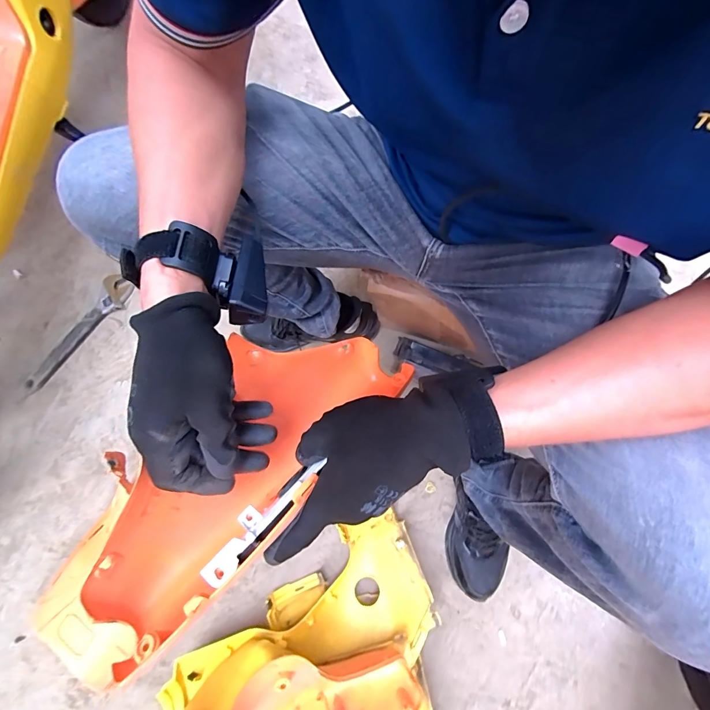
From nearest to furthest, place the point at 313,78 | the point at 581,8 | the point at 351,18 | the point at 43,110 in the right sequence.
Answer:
the point at 581,8 < the point at 351,18 < the point at 43,110 < the point at 313,78

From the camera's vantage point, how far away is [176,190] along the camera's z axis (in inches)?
10.38

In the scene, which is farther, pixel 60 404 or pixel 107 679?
pixel 60 404

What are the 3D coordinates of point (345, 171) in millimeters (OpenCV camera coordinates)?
(-10, -190, 368)

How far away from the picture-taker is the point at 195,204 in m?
0.272

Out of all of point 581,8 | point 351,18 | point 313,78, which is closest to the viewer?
point 581,8

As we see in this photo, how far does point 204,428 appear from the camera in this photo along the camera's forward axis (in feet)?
0.812

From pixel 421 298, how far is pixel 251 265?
0.310m

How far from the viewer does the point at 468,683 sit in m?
0.577

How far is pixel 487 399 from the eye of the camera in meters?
0.223

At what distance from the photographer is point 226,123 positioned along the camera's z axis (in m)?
0.299

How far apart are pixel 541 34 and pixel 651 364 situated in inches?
6.87

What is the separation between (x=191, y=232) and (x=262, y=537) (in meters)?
0.217

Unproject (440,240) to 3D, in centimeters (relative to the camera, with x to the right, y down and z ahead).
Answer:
(8.4, -11.3, 35.1)

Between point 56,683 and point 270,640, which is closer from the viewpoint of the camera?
point 270,640

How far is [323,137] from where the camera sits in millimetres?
372

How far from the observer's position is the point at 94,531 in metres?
0.655

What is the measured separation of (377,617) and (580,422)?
525 mm

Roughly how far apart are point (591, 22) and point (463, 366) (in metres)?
0.544

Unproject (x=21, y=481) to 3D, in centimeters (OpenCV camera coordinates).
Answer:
(-65.3, 24.8, 69.8)

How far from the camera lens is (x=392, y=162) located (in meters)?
0.367

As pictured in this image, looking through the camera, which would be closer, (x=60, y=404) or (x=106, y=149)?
(x=106, y=149)

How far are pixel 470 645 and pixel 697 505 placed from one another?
0.561 meters
